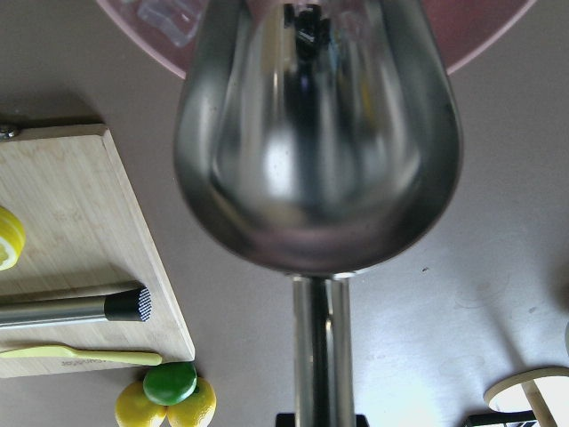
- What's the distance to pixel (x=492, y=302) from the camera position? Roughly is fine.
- 50 cm
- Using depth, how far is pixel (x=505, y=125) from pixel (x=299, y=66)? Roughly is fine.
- 26 cm
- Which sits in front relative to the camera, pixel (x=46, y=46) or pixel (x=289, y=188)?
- Pixel (x=289, y=188)
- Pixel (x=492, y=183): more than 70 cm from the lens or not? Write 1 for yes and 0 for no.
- 0
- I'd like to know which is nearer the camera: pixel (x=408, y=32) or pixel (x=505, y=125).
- Pixel (x=408, y=32)
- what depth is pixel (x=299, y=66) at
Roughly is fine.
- 12 cm
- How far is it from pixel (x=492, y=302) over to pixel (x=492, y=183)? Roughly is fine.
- 20 cm
